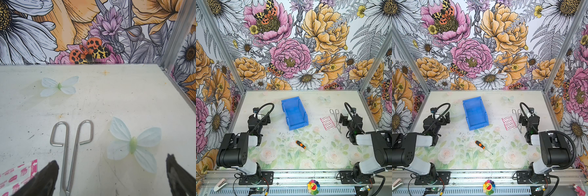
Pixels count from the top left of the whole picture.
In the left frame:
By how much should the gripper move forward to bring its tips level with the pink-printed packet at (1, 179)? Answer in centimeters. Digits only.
3.5
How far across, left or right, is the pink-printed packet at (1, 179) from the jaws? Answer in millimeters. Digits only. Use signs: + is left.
+161
